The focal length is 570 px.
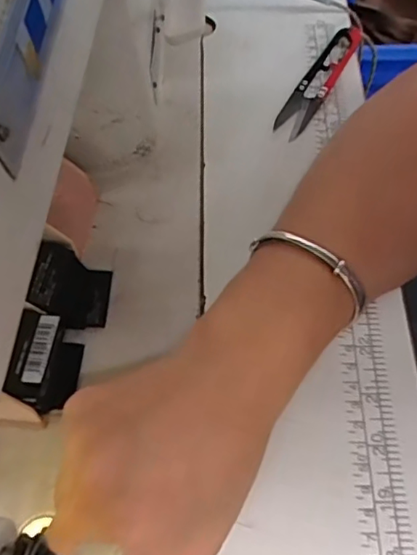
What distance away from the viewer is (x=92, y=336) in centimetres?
31.1

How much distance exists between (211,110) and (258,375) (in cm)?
21.0

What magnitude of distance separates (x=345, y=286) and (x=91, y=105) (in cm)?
16.7

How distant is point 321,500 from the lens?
27.3 cm

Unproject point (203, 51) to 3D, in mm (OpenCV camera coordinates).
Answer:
(-4, -166, 410)

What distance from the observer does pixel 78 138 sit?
0.33 meters

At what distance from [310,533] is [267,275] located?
12.0 centimetres

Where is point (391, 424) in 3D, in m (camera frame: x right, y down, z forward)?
(0.091, 0.073, 0.288)

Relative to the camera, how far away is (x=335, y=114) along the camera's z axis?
379mm

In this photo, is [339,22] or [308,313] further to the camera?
[339,22]

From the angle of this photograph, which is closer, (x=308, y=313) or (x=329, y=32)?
(x=308, y=313)

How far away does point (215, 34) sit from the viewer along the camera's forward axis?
16.49 inches

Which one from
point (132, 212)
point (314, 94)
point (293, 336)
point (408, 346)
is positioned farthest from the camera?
point (314, 94)

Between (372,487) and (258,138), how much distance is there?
217 mm

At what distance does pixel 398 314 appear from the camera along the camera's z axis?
311 millimetres

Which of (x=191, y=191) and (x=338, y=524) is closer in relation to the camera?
(x=338, y=524)

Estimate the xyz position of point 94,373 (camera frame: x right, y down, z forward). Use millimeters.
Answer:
(-60, 51, 301)

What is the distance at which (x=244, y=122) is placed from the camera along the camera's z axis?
0.38 m

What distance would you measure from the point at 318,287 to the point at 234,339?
0.150 ft

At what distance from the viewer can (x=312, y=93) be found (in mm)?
386

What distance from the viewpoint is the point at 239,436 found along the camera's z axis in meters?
0.23

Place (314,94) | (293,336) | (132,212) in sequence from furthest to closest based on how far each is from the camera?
(314,94) > (132,212) > (293,336)

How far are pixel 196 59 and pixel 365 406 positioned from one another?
10.47 inches
